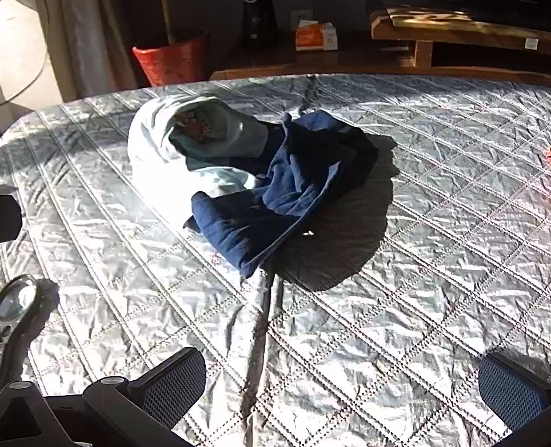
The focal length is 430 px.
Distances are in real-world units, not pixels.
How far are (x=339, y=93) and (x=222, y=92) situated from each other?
205mm

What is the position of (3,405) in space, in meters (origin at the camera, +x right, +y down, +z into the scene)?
(-0.061, 0.037, 0.073)

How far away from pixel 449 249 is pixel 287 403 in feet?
0.715

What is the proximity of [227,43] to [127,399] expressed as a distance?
140.4 cm

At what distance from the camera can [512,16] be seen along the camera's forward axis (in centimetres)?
104.7

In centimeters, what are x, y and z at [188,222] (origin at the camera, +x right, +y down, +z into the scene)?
(-9.2, -0.2, 44.8)

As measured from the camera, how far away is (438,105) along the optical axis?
621mm

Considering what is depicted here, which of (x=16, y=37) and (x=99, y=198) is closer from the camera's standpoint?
(x=99, y=198)

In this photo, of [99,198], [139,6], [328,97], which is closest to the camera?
[99,198]

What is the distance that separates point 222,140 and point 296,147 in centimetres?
8.3

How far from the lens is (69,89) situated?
129.3cm

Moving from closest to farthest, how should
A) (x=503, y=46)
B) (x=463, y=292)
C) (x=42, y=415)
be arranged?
(x=42, y=415) < (x=463, y=292) < (x=503, y=46)

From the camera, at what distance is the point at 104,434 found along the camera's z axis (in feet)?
0.247

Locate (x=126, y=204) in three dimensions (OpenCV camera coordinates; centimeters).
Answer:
(-18.8, -2.6, 51.2)

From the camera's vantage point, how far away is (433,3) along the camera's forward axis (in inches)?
44.08

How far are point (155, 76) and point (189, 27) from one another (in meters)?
0.195

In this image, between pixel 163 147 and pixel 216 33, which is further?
pixel 216 33

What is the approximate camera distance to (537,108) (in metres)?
0.602

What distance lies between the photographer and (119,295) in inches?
15.68

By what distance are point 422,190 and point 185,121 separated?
0.276 metres

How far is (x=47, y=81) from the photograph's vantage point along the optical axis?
4.062 feet

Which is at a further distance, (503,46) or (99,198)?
(503,46)

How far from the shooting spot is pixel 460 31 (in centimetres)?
101.0
